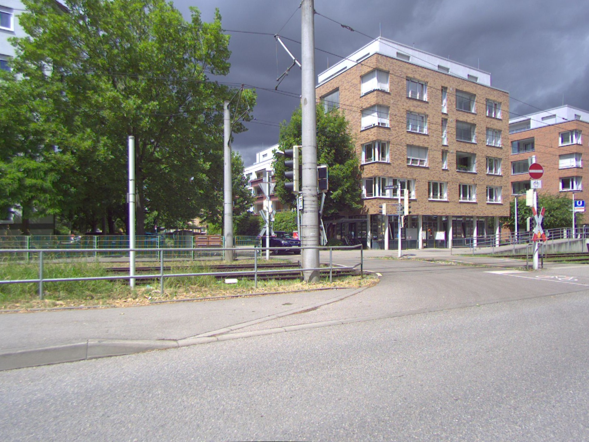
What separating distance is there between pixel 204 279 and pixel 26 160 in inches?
489

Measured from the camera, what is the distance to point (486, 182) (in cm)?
3778

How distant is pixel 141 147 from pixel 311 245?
50.0 feet

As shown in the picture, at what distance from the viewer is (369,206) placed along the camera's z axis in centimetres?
2974

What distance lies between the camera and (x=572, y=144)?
154ft

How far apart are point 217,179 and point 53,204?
8511 millimetres

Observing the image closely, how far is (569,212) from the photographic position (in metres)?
41.4

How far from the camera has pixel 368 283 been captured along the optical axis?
9059 mm

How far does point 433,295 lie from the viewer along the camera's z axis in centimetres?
778

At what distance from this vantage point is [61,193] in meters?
16.0

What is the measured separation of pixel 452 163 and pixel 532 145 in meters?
24.1

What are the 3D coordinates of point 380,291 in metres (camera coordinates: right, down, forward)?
(1.87, 1.48, 8.02)

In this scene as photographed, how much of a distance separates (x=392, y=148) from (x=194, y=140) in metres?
18.0

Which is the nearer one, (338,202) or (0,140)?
(0,140)

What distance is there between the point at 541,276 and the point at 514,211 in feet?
114

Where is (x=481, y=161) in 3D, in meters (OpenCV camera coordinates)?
(18.38, -5.67, 36.86)

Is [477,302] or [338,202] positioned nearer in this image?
[477,302]

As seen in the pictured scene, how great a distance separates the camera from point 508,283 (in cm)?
975

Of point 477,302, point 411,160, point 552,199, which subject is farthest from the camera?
point 552,199

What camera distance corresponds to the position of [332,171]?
26559 millimetres

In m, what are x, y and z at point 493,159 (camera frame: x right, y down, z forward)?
(20.65, -6.15, 39.02)

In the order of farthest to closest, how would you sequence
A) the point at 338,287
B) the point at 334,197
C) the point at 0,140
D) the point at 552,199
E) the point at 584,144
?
the point at 584,144 > the point at 552,199 > the point at 334,197 > the point at 0,140 > the point at 338,287

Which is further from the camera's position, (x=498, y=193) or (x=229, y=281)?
(x=498, y=193)
